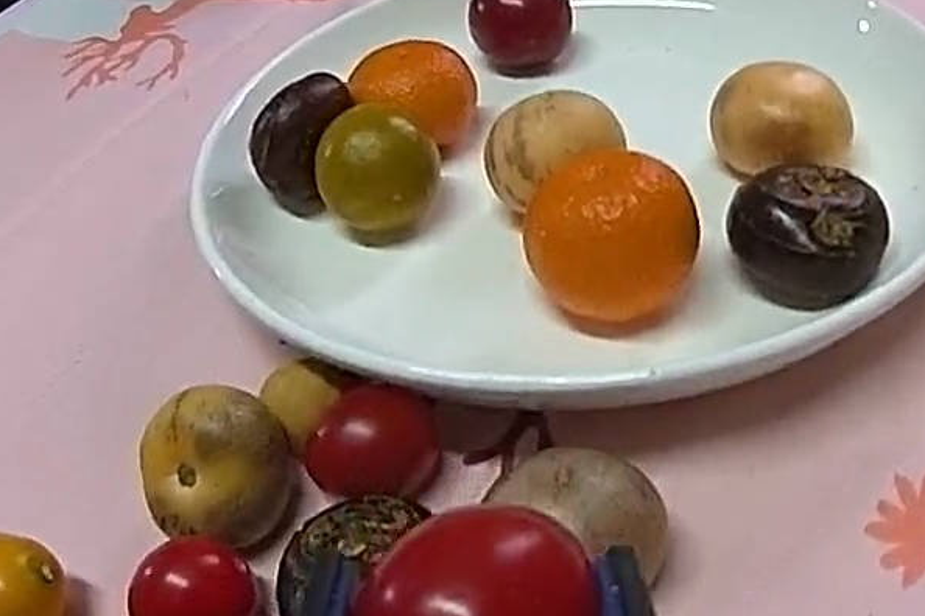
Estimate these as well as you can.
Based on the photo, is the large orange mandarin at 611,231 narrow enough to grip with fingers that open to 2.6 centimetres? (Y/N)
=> N
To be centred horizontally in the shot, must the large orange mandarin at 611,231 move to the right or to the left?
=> Left
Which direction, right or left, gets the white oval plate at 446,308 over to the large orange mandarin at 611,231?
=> Right
